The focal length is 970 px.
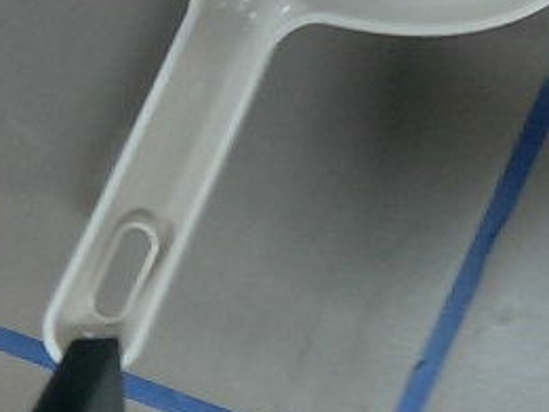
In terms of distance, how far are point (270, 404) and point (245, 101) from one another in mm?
120

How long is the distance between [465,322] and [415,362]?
26 mm

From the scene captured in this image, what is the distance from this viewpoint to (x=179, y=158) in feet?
1.232

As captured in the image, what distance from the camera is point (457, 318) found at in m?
0.385

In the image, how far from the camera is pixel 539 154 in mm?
376

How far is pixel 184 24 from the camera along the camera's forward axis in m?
0.368

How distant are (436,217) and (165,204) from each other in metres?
0.106

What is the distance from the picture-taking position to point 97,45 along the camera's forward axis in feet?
1.227

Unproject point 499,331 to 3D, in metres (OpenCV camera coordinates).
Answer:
(0.089, 0.050, 0.385)

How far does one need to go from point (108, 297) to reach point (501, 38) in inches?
7.21

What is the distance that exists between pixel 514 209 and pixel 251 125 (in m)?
0.108

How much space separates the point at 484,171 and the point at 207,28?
12.1 cm

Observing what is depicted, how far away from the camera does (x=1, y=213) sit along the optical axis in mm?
383

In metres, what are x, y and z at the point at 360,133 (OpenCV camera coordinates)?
(0.034, -0.028, 0.376)

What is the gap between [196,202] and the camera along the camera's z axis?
38.0 cm

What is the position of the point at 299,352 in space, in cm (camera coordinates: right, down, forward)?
(1.0, 5.8, 38.8)

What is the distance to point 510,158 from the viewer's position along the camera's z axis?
0.376m

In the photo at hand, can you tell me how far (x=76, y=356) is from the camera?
0.465 ft
